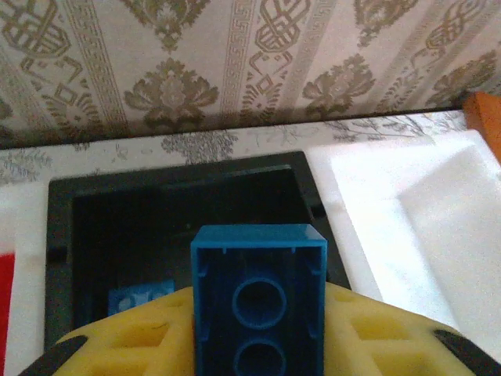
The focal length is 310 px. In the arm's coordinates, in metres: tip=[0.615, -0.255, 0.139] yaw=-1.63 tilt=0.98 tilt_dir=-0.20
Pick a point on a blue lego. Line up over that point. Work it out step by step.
Blue lego: at (258, 294)
Going straight down, the gripper lands at: (259, 300)
Offset right in the image ≈ -0.002 m
Offset up in the image ≈ 0.001 m
Image right, in the arm's axes = (cos(yaw), sin(yaw)) = (cos(-1.63), sin(-1.63)) = (-0.059, -0.998)
Image up, in the arm's axes = (-sin(yaw), cos(yaw)) = (0.998, -0.059)
Move = offset right × image right + offset up × image up = -0.002 × (-0.059, -0.998) + 0.001 × (0.998, -0.059) = (0.001, 0.002) m
Target = tip + move = (0.615, -0.255) + (0.001, 0.002) = (0.616, -0.253) m
Length of the move = √(0.001² + 0.002²) = 0.002 m
Already lined up (within 0.02 m)? 0.002 < 0.02, so yes
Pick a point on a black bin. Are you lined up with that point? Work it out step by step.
Black bin: at (94, 227)
Going straight down, the gripper lands at: (259, 300)
Offset right in the image ≈ -0.068 m
Offset up in the image ≈ 0.039 m
Image right, in the arm's axes = (cos(yaw), sin(yaw)) = (cos(-1.63), sin(-1.63)) = (-0.059, -0.998)
Image up, in the arm's axes = (-sin(yaw), cos(yaw)) = (0.998, -0.059)
Move = offset right × image right + offset up × image up = -0.068 × (-0.059, -0.998) + 0.039 × (0.998, -0.059) = (0.043, 0.066) m
Target = tip + move = (0.615, -0.255) + (0.043, 0.066) = (0.658, -0.189) m
Length of the move = √(0.043² + 0.066²) = 0.079 m
Lined up (within 0.02 m)? 0.079 ≥ 0.02, so no
